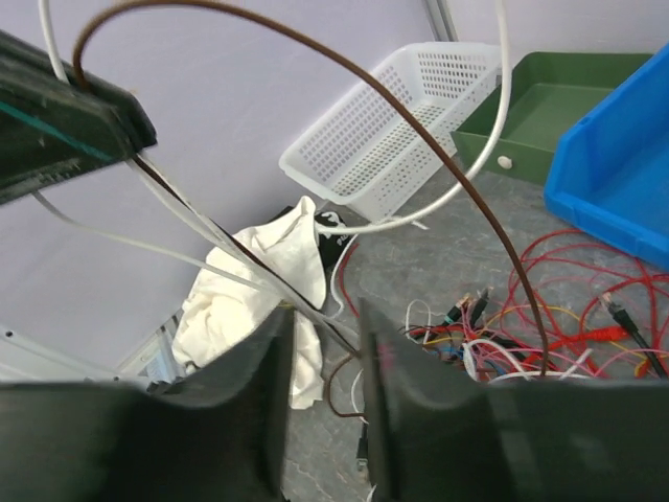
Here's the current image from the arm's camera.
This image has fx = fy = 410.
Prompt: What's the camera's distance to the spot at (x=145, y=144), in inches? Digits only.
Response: 4

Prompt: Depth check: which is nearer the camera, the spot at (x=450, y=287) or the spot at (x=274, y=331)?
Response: spot at (x=274, y=331)

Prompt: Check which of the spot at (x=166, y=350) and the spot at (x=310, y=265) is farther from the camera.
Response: spot at (x=166, y=350)

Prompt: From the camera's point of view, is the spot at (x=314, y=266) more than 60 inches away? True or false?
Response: false

